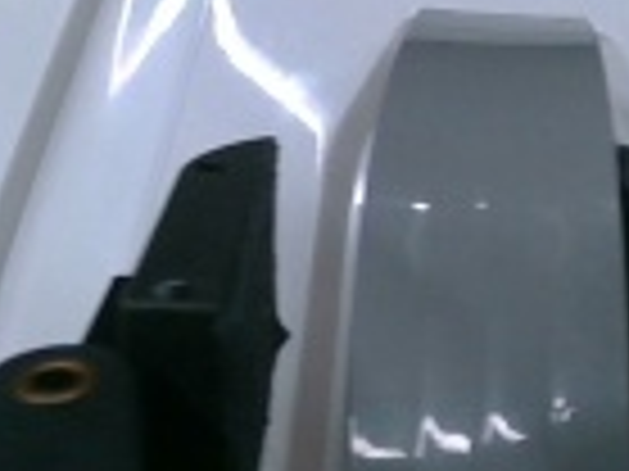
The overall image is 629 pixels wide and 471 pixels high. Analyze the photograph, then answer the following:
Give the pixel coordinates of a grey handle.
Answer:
(486, 283)

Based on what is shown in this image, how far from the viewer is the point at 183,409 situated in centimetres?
7.4

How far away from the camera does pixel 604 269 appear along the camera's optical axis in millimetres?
85

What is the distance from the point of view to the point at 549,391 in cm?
8.1

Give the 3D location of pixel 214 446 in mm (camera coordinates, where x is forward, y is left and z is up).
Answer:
(75, 7, -15)

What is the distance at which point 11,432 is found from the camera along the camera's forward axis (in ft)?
0.208

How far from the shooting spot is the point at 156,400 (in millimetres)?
74

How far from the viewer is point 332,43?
16.2cm

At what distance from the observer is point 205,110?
0.496 feet

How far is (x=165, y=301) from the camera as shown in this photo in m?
0.073

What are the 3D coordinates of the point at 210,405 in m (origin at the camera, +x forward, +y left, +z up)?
(0.074, 0.008, -0.012)
